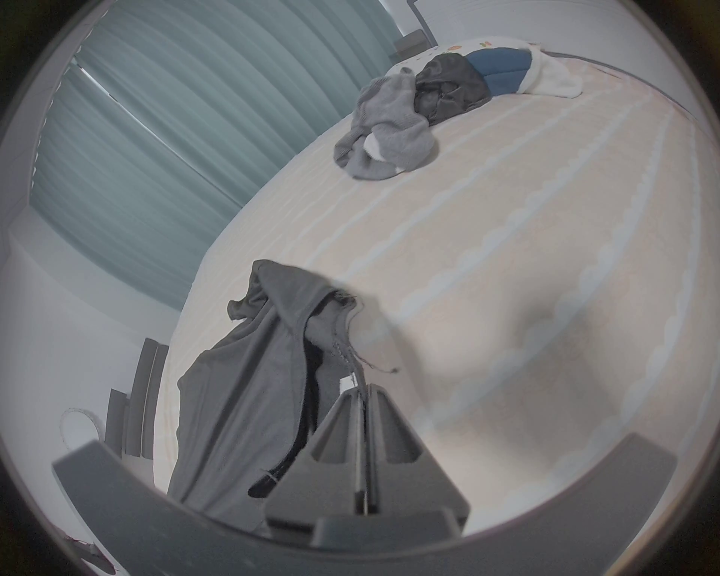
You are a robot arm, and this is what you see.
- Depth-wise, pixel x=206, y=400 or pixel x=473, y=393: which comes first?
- pixel x=473, y=393
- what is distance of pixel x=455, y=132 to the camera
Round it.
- 23 centimetres
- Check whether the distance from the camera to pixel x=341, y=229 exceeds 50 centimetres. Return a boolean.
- false
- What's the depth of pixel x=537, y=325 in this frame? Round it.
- 9 centimetres
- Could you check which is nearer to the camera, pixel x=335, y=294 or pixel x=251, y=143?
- pixel x=335, y=294
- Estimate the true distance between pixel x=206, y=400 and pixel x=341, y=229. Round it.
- 36 centimetres
